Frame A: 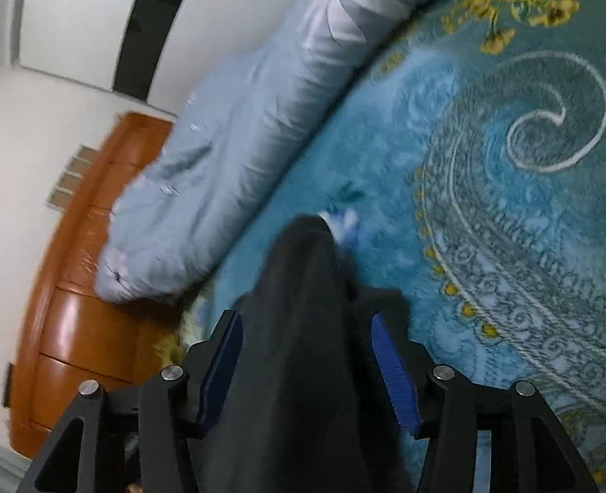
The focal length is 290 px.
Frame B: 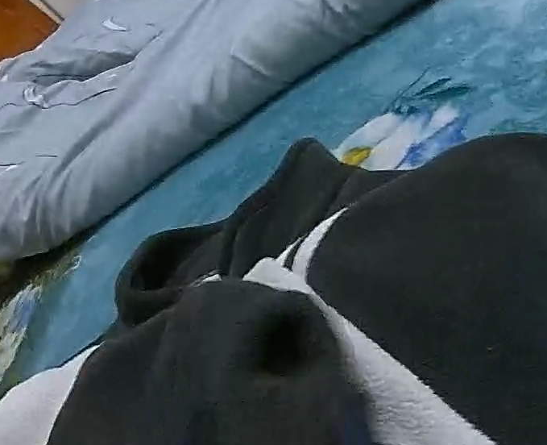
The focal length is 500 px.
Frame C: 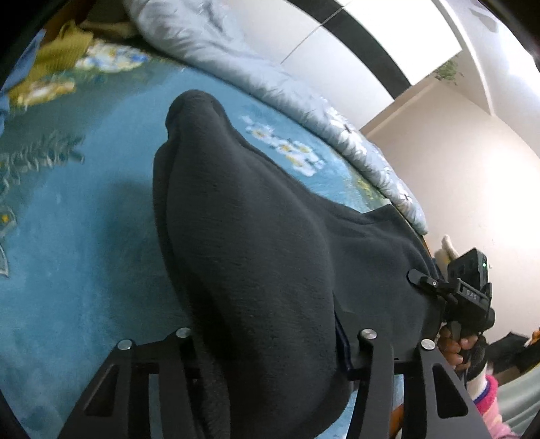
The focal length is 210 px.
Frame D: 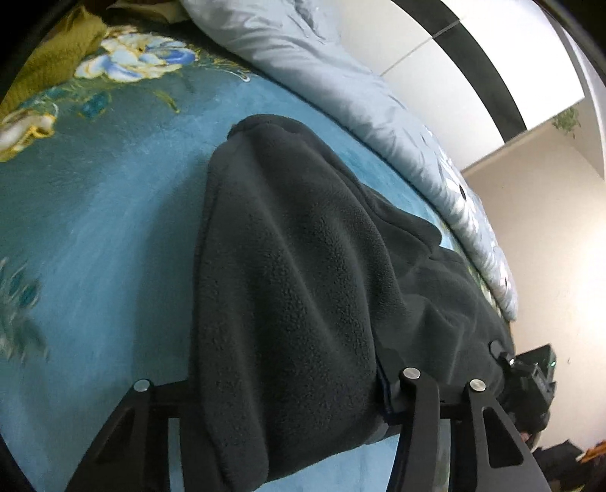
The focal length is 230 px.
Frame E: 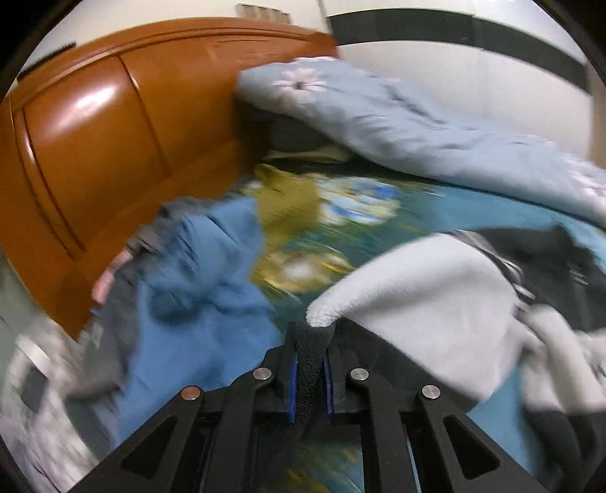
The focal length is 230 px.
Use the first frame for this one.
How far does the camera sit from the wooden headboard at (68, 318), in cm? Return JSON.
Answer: {"result_cm": 77.7}
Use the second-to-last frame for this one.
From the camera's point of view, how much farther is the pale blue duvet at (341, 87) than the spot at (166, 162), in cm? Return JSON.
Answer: {"result_cm": 17.3}
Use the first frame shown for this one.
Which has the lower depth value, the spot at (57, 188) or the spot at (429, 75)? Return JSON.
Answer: {"result": "spot at (429, 75)"}
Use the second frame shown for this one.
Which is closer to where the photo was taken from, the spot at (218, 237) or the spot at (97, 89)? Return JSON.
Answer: {"result": "spot at (218, 237)"}
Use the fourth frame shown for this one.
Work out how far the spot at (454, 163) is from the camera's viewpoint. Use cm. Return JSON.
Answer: {"result_cm": 147.8}
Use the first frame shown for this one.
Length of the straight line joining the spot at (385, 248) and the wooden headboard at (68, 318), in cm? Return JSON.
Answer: {"result_cm": 110.2}
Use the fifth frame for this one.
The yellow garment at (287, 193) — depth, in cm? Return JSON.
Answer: {"result_cm": 39.5}
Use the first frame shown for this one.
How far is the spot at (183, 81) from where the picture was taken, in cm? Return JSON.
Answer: {"result_cm": 142.2}
